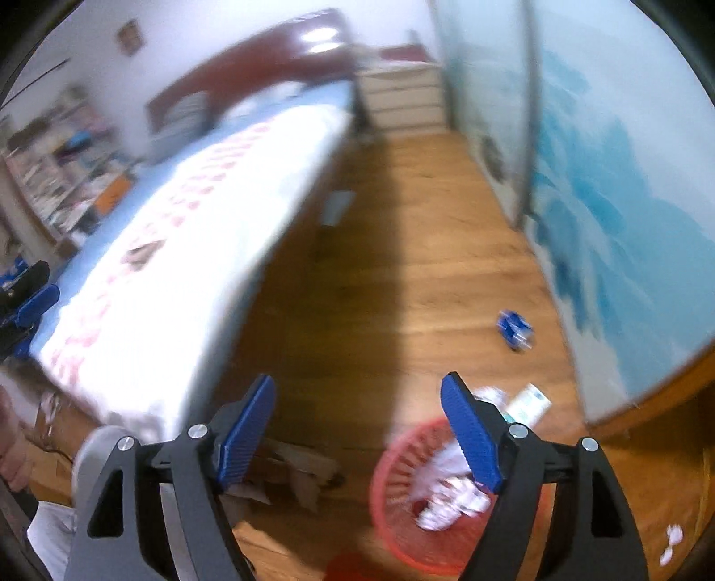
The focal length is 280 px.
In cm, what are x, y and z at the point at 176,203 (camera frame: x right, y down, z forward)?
(-52.0, -29.2, 63.0)

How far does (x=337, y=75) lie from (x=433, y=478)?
2.09 m

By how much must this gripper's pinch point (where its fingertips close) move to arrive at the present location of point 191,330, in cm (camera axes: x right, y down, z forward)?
(-19.3, -0.7, 14.8)

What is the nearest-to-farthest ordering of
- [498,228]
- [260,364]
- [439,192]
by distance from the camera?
1. [260,364]
2. [498,228]
3. [439,192]

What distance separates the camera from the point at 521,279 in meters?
0.77

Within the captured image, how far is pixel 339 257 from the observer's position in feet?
3.32

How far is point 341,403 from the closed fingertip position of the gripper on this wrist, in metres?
0.61

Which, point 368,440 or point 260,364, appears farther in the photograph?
point 368,440

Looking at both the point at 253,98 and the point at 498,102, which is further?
the point at 253,98

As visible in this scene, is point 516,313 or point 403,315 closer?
point 516,313

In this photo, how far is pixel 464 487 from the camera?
17.74 inches

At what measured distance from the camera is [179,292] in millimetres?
316

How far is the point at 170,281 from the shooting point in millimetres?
335

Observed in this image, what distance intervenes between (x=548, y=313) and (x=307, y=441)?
30.77 inches

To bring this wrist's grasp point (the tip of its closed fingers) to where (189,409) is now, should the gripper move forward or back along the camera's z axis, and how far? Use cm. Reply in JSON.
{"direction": "forward", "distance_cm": 10.8}

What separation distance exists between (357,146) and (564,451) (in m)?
1.87

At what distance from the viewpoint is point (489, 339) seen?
27.38 inches

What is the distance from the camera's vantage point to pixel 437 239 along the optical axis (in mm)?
956

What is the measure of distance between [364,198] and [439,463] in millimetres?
1111

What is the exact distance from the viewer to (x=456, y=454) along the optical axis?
0.42 meters

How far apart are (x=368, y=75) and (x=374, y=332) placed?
4.980 feet

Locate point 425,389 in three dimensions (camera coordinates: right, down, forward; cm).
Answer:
(17.6, 21.5, 66.6)

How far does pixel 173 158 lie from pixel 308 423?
175.7cm

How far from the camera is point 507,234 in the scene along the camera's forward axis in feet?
2.94

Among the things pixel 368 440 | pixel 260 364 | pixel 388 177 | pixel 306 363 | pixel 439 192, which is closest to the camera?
pixel 260 364

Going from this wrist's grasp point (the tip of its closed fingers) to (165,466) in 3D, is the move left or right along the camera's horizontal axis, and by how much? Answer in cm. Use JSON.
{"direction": "left", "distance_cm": 5.8}

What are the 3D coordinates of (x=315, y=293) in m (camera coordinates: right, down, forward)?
(-0.142, -0.040, 0.938)
